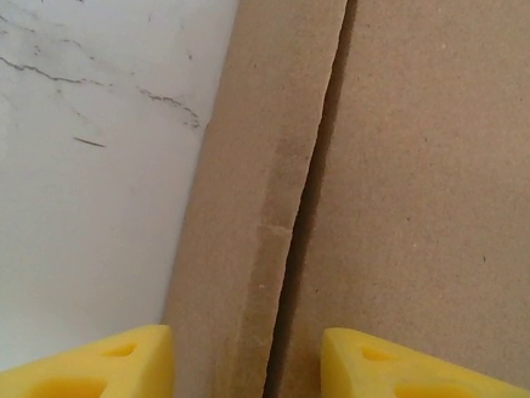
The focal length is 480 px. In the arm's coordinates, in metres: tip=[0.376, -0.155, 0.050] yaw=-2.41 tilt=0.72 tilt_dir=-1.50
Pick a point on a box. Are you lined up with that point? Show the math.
Box: at (413, 181)
Going straight down, the gripper lands at: (248, 352)
Offset right in the image: about 0.034 m
Offset up in the image: about 0.035 m
Image right, in the arm's axes = (cos(yaw), sin(yaw)) = (cos(-2.41), sin(-2.41)) = (-0.744, -0.668)
Image up, in the arm's axes = (-sin(yaw), cos(yaw)) = (0.668, -0.744)
Move = offset right * image right + offset up * image up = 0.034 * (-0.744, -0.668) + 0.035 * (0.668, -0.744) = (-0.002, -0.049) m
Goal = tip + move = (0.376, -0.155) + (-0.002, -0.049) = (0.374, -0.204) m
Distance to move = sqrt((-0.002)^2 + (-0.049)^2) = 0.049 m
Lined up (within 0.02 m)? 0.049 >= 0.02, so no
